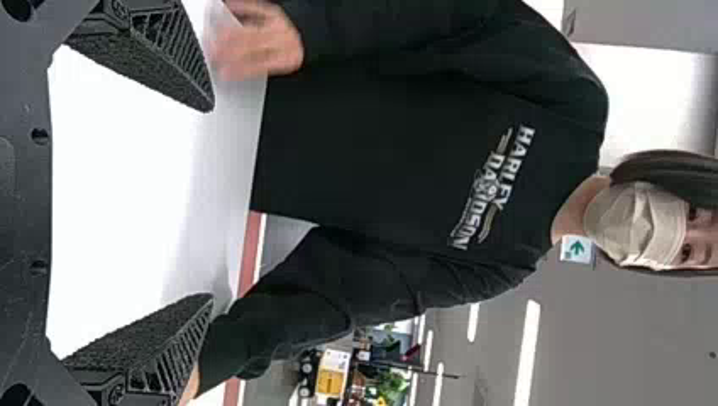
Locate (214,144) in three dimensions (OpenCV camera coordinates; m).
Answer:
(-0.195, -0.076, 0.492)

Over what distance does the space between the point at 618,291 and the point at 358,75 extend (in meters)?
2.79

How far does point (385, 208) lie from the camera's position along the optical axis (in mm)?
668

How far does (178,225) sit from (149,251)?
0.175 feet

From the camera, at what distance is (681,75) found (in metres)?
1.96

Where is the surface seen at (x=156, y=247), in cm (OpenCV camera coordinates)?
(-22.3, 5.1, 40.1)

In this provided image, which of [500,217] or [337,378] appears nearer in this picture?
[500,217]

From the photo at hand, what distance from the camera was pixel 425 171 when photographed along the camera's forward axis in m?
0.65

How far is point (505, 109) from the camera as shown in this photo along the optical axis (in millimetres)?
636

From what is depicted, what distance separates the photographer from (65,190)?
28.2 cm

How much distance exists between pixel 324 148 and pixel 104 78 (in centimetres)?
38.0

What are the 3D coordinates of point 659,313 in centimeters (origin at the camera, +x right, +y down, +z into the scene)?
(179.9, 67.5, 217.3)

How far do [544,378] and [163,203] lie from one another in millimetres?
4061

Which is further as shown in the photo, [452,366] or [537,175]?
[452,366]

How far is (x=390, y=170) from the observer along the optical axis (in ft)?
2.14

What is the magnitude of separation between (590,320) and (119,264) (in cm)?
336.7

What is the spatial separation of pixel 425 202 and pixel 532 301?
3873 millimetres

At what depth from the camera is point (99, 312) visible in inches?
12.99

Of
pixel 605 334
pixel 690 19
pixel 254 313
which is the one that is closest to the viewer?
pixel 254 313

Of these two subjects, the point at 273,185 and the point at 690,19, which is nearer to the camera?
the point at 273,185

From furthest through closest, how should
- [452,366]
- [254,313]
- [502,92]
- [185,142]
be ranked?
[452,366]
[502,92]
[254,313]
[185,142]

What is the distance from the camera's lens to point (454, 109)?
635 millimetres

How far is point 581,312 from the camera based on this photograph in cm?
300.7
